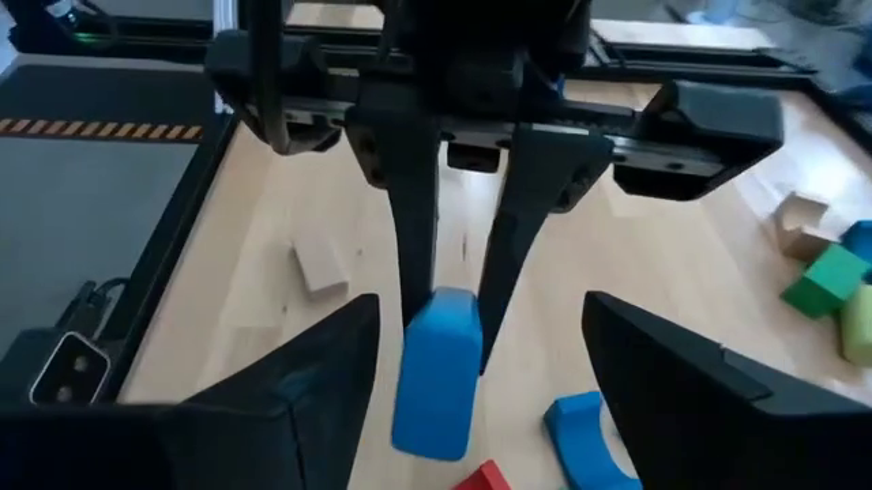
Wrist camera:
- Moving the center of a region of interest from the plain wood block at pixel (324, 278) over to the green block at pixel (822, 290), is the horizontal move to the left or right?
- right
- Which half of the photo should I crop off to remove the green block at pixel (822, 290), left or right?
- right
